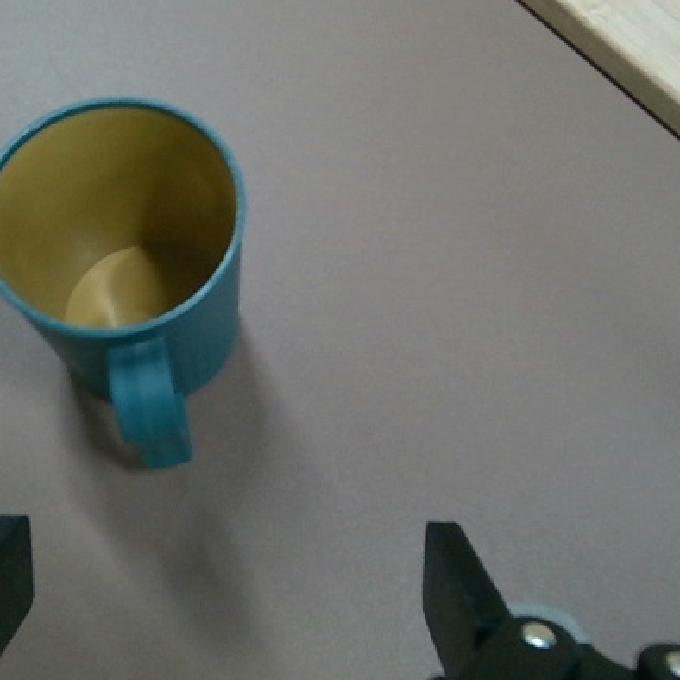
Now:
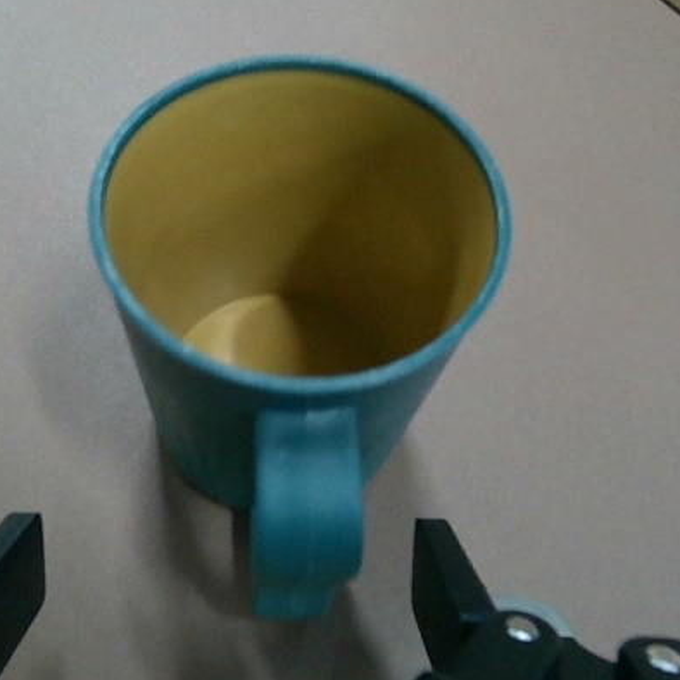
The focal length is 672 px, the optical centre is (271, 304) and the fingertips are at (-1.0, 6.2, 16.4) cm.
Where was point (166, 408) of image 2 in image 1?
[59, 352]
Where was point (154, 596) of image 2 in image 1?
[84, 472]
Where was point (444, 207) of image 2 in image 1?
[213, 178]
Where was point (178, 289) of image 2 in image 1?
[56, 264]
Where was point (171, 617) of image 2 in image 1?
[99, 482]
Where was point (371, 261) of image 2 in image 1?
[192, 213]
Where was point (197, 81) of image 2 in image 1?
[33, 130]
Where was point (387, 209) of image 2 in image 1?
[187, 179]
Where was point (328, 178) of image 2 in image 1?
[144, 166]
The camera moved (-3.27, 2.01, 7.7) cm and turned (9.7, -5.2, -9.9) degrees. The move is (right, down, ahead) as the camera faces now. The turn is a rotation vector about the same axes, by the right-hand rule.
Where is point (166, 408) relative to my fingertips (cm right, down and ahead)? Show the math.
Match in image 1: (59, 352)
Lens distortion: small
Without the rotation = (59, 352) rotated by (-9.7, 5.2, 9.9) degrees = (106, 433)
Shift in x = 106 - 166 = -60 px
Pixels from centre = 106 - 271 = -165 px
Depth = (focal length × move right - pixels from centre × move ahead) / shift = (672 × (-3.27) - (-165) × 7.7) / (-60) = (-2197.44 - (-1270.5)) / (-60) = -926.94 / (-60) = 15.4 cm
Right of the camera = (x - centre x) × depth / focal length = (166 - 271) × 15.4 / 672 = -2.4 cm
Down from the camera = (y - centre y) × depth / focal length = (408 - 304) × 15.4 / 672 = 2.4 cm
Offset = (right, down, depth) - fingertips = (-2.4, 2.4, 15.4) - (-1.0, 6.2, 16.4) = (-1.4, -3.8, -1.0) cm
Between the fingers? no
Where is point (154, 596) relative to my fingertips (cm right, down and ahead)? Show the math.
Match in image 1: (84, 472)
Lens distortion: small
Without the rotation = (84, 472) rotated by (-9.7, 5.2, 9.9) degrees = (103, 562)
Shift in x = 103 - 154 = -51 px
Pixels from centre = 103 - 271 = -168 px
Depth = (focal length × move right - pixels from centre × move ahead) / shift = (672 × (-3.27) - (-168) × 7.7) / (-51) = (-2197.44 - (-1293.6)) / (-51) = -903.84 / (-51) = 17.7 cm
Right of the camera = (x - centre x) × depth / focal length = (154 - 271) × 17.7 / 672 = -3.1 cm
Down from the camera = (y - centre y) × depth / focal length = (596 - 304) × 17.7 / 672 = 7.7 cm
Offset = (right, down, depth) - fingertips = (-3.1, 7.7, 17.7) - (-1.0, 6.2, 16.4) = (-2.1, 1.5, 1.3) cm
Between the fingers? maybe
